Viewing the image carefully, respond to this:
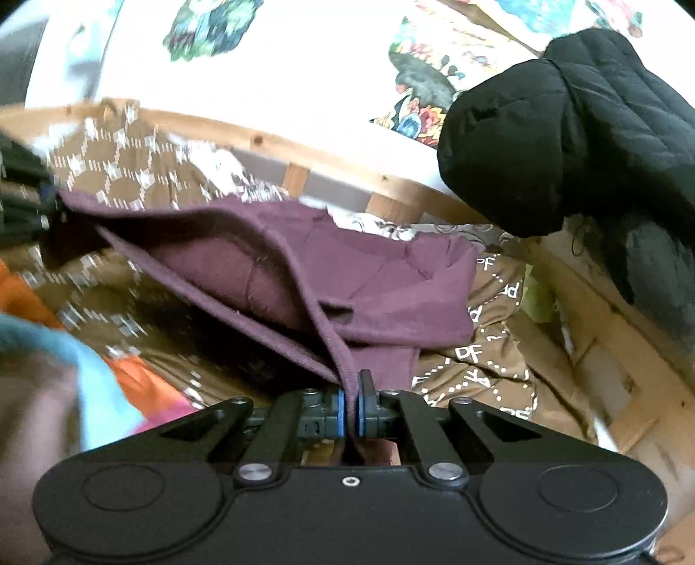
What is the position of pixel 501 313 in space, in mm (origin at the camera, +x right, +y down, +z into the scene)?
(213, 19, 437)

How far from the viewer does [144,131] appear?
18.99 inches

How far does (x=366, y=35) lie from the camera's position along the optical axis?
1.884 ft

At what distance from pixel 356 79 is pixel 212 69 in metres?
0.368

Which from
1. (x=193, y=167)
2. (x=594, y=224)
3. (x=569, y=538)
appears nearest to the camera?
(x=569, y=538)

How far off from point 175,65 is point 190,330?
0.756m

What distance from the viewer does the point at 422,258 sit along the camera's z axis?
20.42 inches

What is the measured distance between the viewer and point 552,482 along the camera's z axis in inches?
1.84

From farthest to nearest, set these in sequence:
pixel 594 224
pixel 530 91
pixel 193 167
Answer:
1. pixel 193 167
2. pixel 594 224
3. pixel 530 91

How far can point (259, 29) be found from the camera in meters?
0.562

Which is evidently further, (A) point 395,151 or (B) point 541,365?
(A) point 395,151

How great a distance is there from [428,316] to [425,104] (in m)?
0.546

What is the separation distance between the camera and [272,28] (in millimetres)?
563

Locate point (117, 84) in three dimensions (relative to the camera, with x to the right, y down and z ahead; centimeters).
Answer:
(-68.5, -62.5, 59.2)

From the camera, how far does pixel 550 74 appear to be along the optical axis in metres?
0.340

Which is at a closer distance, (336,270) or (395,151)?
(336,270)

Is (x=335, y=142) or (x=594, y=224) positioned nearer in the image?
(x=594, y=224)

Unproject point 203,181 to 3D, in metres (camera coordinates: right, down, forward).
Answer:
(-0.297, -0.236, 0.566)

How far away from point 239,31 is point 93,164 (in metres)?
0.491

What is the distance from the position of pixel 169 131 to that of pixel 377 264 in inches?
23.67

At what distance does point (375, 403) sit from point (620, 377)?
1.548 ft

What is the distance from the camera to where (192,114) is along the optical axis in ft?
1.994

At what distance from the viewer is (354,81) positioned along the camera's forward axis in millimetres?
632
